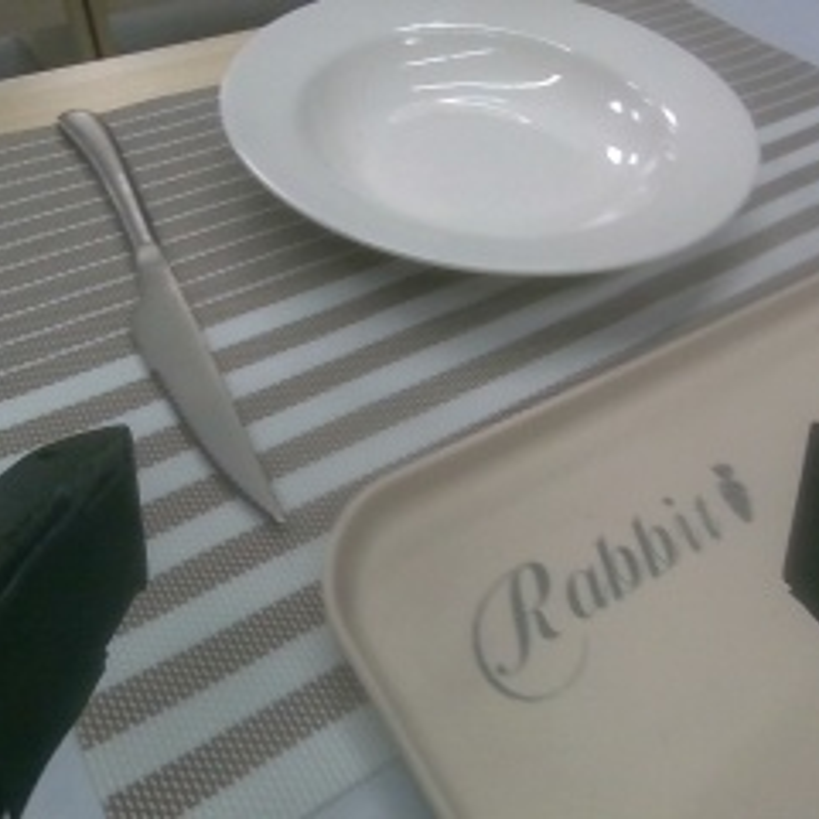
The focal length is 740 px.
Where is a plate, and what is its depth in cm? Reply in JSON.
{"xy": [499, 134], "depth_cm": 33.1}
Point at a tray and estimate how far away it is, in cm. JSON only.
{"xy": [585, 694], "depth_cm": 18.2}
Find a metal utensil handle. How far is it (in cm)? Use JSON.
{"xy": [83, 127], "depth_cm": 31.4}
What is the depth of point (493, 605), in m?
0.194
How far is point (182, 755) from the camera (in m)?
0.170
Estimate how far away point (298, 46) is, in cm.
31.7
